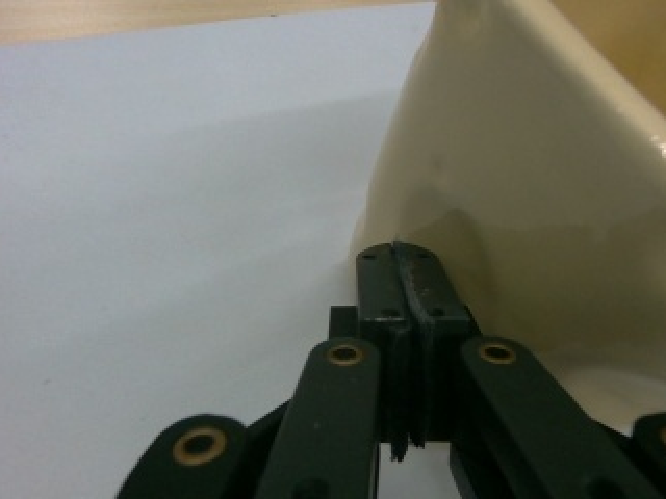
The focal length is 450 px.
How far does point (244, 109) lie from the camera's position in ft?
0.663

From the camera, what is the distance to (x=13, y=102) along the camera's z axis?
0.184 meters

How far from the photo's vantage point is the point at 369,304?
85 millimetres

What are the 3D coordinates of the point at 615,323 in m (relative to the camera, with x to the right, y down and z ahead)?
(0.049, 0.013, 0.076)

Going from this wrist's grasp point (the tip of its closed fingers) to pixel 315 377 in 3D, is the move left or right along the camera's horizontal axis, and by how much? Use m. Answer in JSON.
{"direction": "left", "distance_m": 0.018}

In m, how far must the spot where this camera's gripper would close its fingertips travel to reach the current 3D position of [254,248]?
0.069

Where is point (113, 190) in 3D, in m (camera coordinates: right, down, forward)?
(-0.080, -0.022, 0.170)

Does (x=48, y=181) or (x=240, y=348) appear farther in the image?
(x=48, y=181)

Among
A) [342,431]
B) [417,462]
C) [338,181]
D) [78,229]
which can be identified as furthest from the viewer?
[338,181]

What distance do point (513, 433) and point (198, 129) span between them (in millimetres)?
174

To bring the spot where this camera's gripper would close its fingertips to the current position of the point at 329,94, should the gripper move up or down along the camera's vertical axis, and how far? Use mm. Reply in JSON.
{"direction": "up", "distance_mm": 82}

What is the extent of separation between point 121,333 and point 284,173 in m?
0.085

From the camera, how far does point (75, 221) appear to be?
0.527 feet

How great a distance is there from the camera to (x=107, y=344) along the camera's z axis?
0.140 m

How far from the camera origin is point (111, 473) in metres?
0.122

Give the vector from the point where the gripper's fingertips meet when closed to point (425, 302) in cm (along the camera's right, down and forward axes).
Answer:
(0.2, 0.2, -3.0)

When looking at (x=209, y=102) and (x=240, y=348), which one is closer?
(x=240, y=348)

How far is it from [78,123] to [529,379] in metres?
0.190

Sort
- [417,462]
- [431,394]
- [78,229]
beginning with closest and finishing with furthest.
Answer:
[431,394]
[417,462]
[78,229]

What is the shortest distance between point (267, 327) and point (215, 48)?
0.478 ft

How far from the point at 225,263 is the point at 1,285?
0.223 feet

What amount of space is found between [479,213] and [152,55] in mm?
185

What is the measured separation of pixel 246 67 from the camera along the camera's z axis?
21.7 cm

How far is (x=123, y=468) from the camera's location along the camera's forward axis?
124 millimetres

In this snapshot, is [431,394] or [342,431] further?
[431,394]

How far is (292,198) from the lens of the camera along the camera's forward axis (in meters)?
0.180

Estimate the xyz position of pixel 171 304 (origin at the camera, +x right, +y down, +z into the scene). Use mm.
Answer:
(-52, 18, 150)
